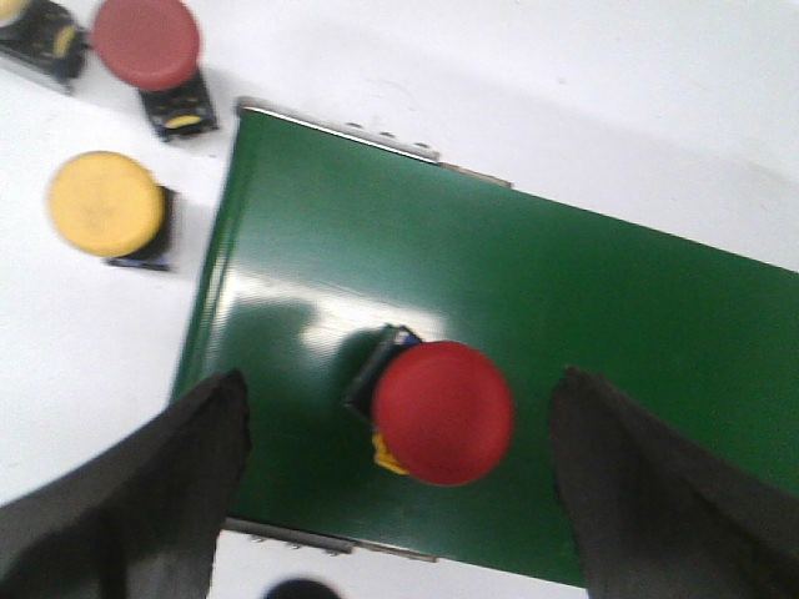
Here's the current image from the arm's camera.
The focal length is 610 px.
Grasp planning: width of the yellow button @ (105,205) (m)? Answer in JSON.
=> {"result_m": 0.039}
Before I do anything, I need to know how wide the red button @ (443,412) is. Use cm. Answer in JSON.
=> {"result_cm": 3.9}
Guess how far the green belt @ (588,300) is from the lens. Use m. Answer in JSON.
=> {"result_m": 0.254}
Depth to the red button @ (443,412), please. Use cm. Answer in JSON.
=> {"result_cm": 16.3}
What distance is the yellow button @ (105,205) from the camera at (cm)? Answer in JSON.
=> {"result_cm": 22.0}
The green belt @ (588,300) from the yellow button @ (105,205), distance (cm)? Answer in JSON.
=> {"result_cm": 19.0}
